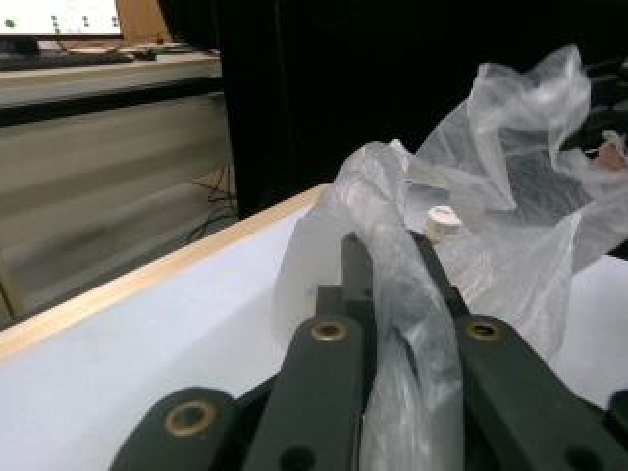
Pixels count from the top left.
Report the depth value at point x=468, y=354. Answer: 6.5 centimeters.
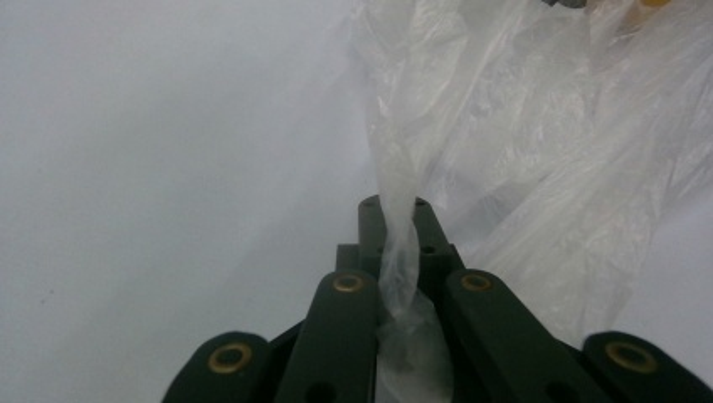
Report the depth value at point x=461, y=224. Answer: 12.7 centimeters.
